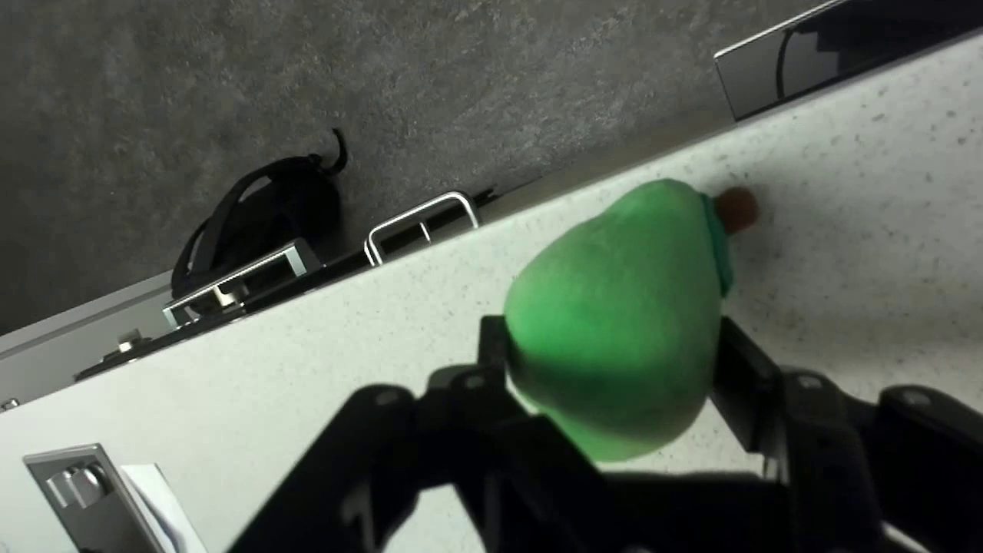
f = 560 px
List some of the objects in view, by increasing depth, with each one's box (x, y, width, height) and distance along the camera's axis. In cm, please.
- black glossy panel: [716, 0, 267, 120], 21.5 cm
- white paper: [119, 464, 88, 89], 59.9 cm
- black backpack: [171, 129, 177, 171], 147.7 cm

